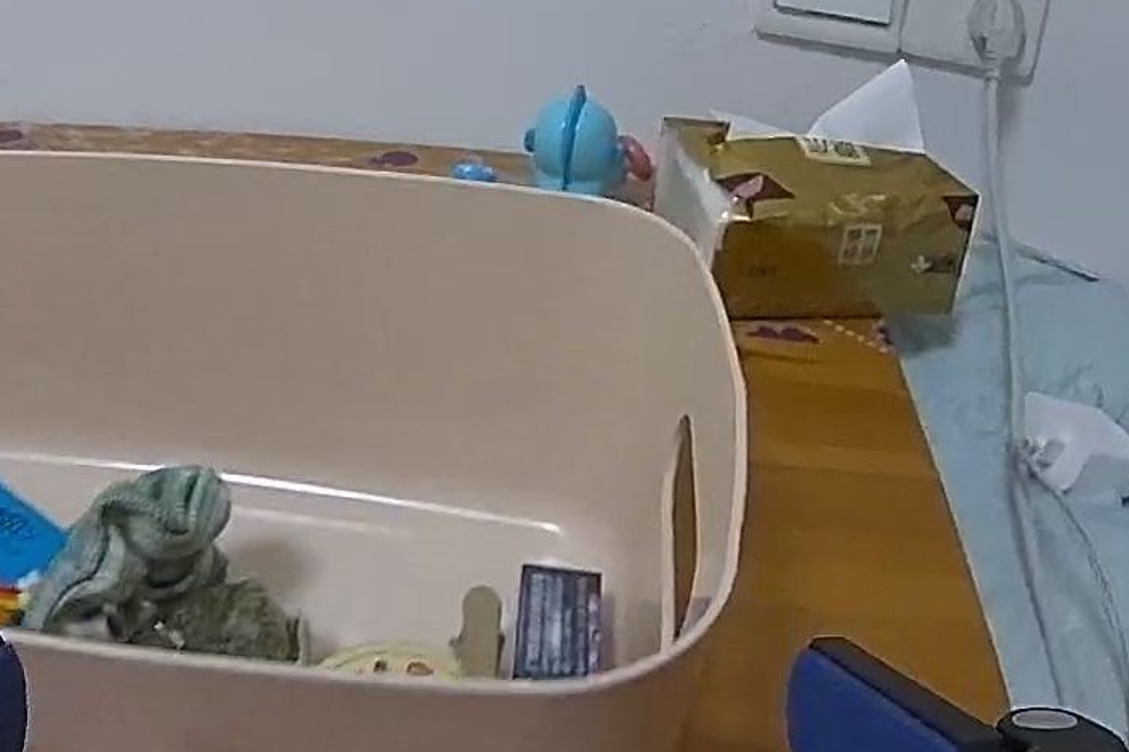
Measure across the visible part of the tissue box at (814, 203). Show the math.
Real size ≈ 8.4 cm
Edges: (796, 318), (824, 140)
Apparent size = √((824 − 796)² + (318 − 140)²) = 180 px
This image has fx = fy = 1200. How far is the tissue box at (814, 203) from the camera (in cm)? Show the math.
Distance from the camera = focal length × real size ÷ apparent size = 1200 × 8.4 ÷ 180 = 56.0 cm
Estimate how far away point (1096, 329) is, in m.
0.601
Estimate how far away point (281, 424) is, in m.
0.400
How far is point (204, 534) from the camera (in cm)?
32.1
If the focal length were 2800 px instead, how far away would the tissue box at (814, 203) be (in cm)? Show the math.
Distance from the camera = focal length × real size ÷ apparent size = 2800 × 8.4 ÷ 180 = 130.7 cm
